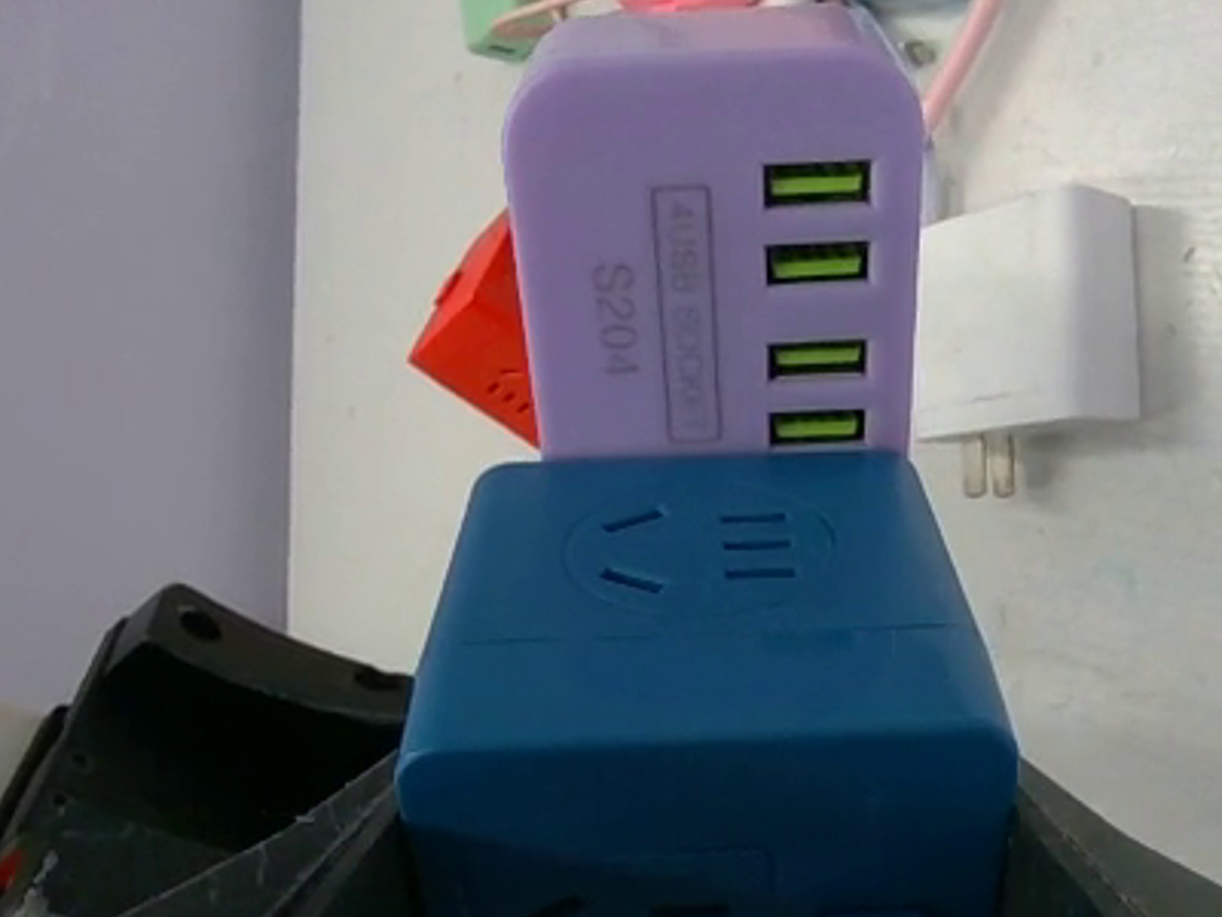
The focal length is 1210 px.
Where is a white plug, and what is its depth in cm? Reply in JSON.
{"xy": [1028, 301], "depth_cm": 28.8}
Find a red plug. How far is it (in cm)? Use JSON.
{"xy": [471, 346], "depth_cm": 39.8}
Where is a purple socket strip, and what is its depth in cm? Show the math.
Pixel: (716, 163)
Endpoints: (712, 12), (720, 452)
Span in pixels = √((720 − 712)² + (452 − 12)²) = 440 px
Real span ≈ 5.1 cm
Depth = focal length × real span / span in pixels = 1210 × 5.1 / 440 = 14.0 cm
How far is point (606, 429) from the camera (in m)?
0.151
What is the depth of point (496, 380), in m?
0.408
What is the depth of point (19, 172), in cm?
61.5
